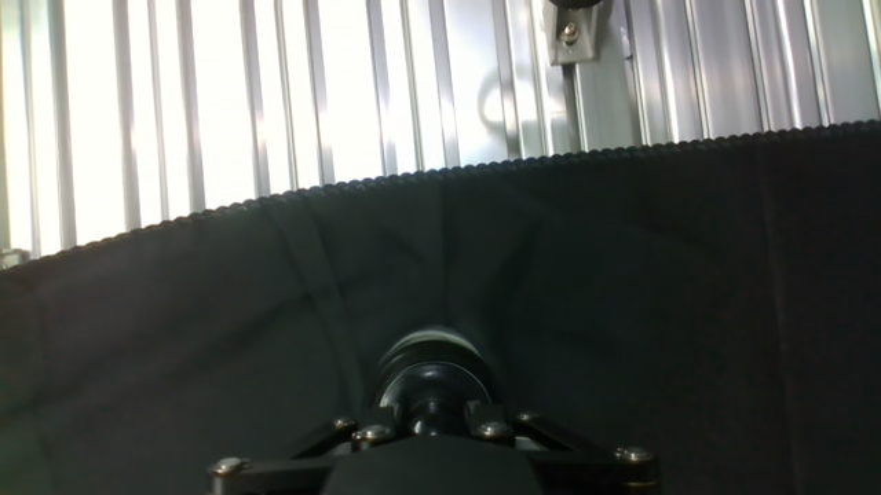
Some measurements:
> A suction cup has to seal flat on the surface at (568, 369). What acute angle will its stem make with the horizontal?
90 degrees
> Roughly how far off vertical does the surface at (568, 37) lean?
65 degrees
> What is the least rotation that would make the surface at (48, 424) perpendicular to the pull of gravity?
2 degrees
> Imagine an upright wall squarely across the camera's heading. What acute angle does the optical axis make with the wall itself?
5 degrees
